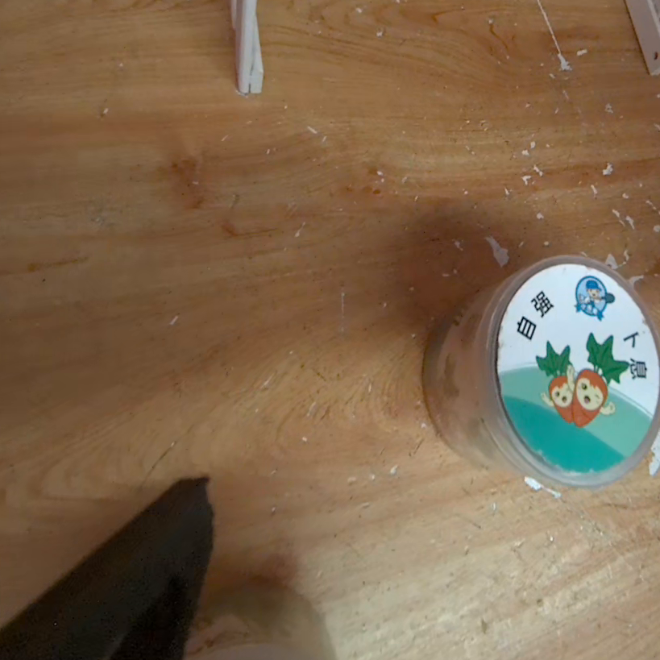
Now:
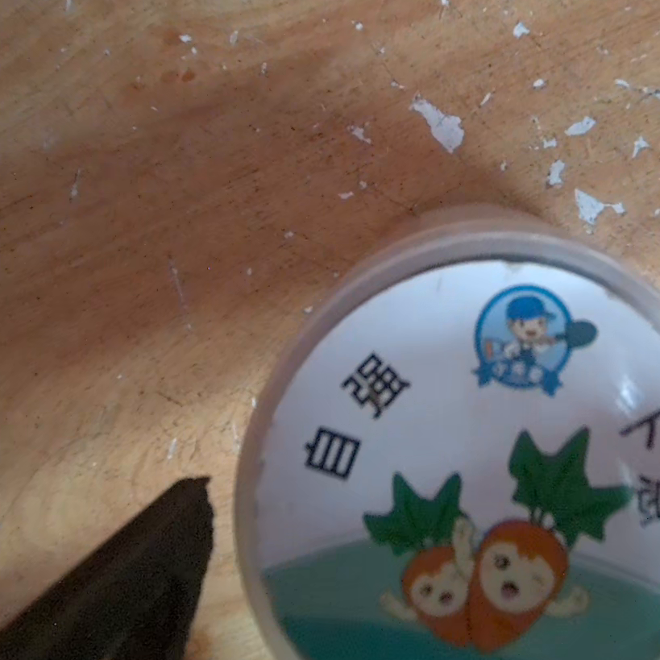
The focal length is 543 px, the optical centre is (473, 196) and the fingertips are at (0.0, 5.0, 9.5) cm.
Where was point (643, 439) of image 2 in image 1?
[631, 343]
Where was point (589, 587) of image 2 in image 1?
[615, 403]
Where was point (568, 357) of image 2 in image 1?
[605, 306]
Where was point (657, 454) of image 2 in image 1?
[636, 350]
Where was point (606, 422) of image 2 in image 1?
[618, 334]
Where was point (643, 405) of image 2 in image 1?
[630, 329]
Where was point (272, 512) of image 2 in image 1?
[503, 348]
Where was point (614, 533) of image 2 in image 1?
[623, 380]
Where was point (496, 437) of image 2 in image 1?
[582, 333]
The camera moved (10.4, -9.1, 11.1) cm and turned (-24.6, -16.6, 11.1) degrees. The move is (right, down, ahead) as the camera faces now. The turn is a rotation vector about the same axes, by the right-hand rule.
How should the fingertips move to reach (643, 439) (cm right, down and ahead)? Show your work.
In image 1: (631, 343)
Lens distortion: small
Corrected for the turn = (631, 343) rotated by (24.6, 16.6, -11.1) degrees = (827, 54)
Disparity in y = 54 − 439 = -385 px
Pixels from centre = 54 − 196 = -142 px
Depth = (focal length × move down − pixels from centre × move ahead) / disparity = (543 × (-9.1) − (-142) × 11.1) / (-385) = (-4941.3 − (-1576.2)) / (-385) = -3365.1 / (-385) = 8.7 cm
Right of the camera ≈ 2.7 cm
Down from the camera ≈ 3.7 cm
From the fingertips = (right, down, depth) − fingertips = (2.7, 3.7, 8.7) − (0.0, 5.0, 9.5) = (2.7, -1.3, -0.8) cm
Would closing now pinch that exact spot? maybe
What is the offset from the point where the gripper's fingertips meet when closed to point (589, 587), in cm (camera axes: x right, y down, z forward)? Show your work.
In image 1: (615, 403)
Lens distortion: small
Corrected for the turn = (615, 403) rotated by (24.6, 16.6, -11.1) degrees = (807, 122)
Disparity in y = 122 − 587 = -465 px
Pixels from centre = 122 − 196 = -74 px
Depth = (focal length × move down − pixels from centre × move ahead) / disparity = (543 × (-9.1) − (-74) × 11.1) / (-465) = (-4941.3 − (-821.4)) / (-465) = -4119.9 / (-465) = 8.9 cm
Right of the camera ≈ 1.9 cm
Down from the camera ≈ 6.0 cm
From the fingertips = (right, down, depth) − fingertips = (1.9, 6.0, 8.9) − (0.0, 5.0, 9.5) = (1.9, 1.0, -0.6) cm
Would closing now pinch that exact spot? yes
